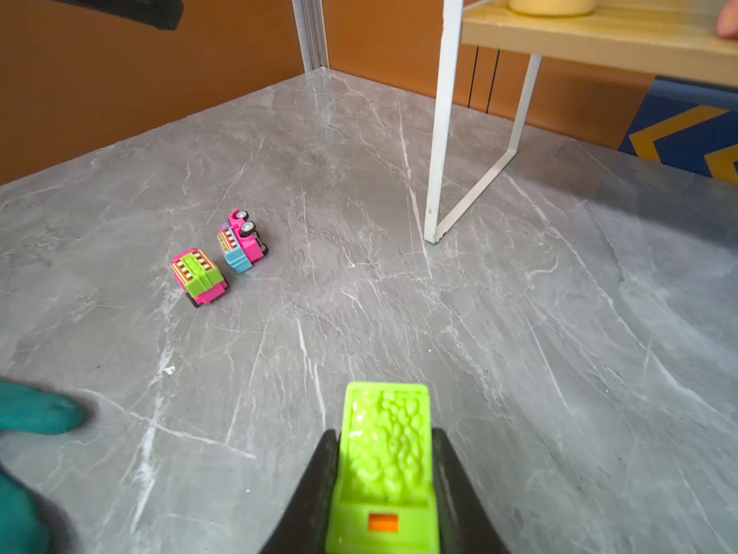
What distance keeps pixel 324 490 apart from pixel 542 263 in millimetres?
263

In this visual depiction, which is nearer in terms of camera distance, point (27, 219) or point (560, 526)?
point (560, 526)

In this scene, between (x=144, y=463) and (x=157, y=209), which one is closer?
(x=144, y=463)

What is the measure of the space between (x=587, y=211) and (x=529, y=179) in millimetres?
71

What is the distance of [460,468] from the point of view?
7.1cm

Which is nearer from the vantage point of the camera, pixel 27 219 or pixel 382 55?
pixel 27 219

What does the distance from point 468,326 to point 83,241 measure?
0.378 metres

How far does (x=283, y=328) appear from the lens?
0.243 meters

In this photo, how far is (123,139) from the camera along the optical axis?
0.482 metres

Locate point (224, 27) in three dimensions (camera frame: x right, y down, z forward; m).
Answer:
(-0.251, -0.408, 0.544)

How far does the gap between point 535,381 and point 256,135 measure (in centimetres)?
45.8

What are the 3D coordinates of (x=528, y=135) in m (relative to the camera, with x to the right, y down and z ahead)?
(0.224, -0.187, 0.420)

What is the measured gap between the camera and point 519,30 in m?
0.159

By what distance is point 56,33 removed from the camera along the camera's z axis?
403 mm

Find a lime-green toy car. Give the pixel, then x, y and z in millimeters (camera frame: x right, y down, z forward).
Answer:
[386, 456], at (5, 42, 80)

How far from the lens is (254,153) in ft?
1.383

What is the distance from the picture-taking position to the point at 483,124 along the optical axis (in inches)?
17.57

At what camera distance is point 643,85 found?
363 mm
